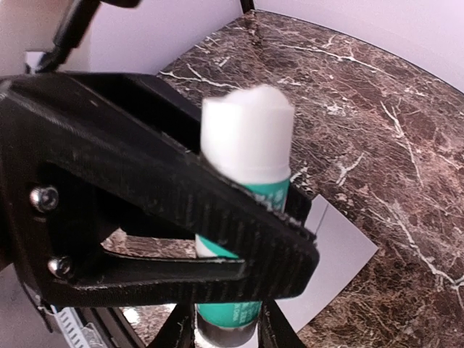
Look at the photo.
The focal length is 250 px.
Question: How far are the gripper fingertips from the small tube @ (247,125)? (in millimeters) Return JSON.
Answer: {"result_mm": 75}

